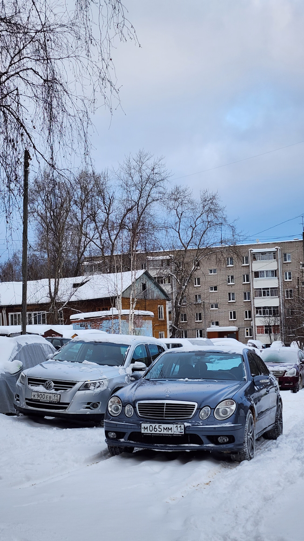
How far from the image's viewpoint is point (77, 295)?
1825 inches

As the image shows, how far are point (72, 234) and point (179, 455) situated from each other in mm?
28630

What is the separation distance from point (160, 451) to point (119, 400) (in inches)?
40.2

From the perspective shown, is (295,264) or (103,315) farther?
(295,264)

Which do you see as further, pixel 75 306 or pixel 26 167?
pixel 75 306

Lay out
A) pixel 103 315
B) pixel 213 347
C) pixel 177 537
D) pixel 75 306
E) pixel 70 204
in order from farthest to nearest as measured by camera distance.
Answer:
pixel 75 306
pixel 103 315
pixel 213 347
pixel 70 204
pixel 177 537

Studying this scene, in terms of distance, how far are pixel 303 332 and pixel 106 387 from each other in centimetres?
4334

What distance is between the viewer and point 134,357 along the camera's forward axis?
11109mm

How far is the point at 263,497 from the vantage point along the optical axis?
4789mm

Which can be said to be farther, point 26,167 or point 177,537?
point 26,167

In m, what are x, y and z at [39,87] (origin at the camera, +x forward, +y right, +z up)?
(6.13, -1.20, 1.94)

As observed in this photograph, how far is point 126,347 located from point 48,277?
2839 centimetres

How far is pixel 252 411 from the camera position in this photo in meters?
7.09

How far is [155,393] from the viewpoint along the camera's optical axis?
6.98 metres

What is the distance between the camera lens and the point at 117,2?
16.6 ft

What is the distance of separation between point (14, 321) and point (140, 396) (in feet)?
153

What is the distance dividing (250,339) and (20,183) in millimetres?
69183

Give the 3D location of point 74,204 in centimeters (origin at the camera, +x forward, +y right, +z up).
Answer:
(769, -103, 89)

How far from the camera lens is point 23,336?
485 inches

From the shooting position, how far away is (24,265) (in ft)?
66.3

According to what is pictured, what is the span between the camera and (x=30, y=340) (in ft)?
40.7

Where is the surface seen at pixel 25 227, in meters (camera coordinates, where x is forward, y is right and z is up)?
(7.03, -1.55, 0.53)

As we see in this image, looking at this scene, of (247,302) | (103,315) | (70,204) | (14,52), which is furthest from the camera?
(247,302)
